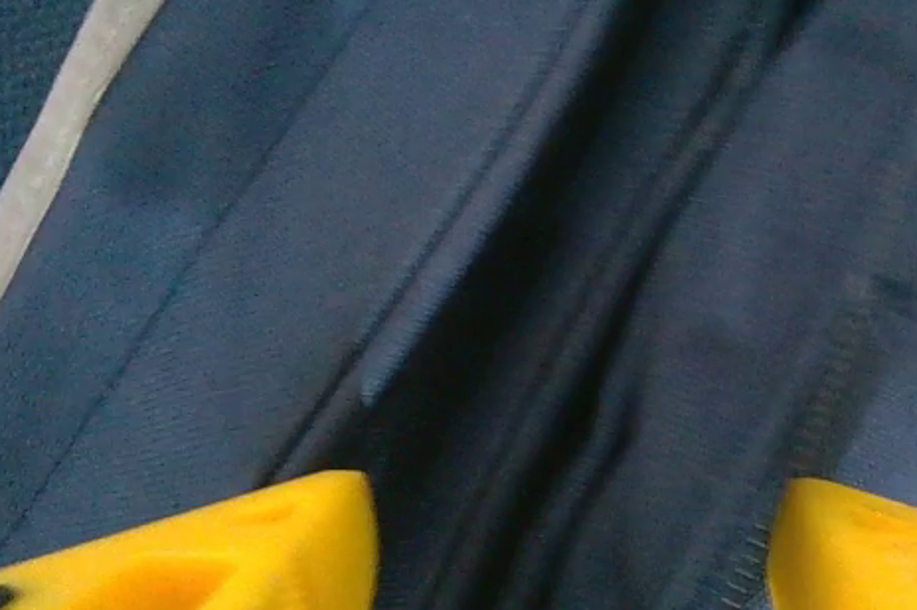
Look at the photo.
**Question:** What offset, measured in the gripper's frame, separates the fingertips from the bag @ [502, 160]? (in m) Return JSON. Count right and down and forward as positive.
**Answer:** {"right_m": -0.009, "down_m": -0.039, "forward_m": 0.020}

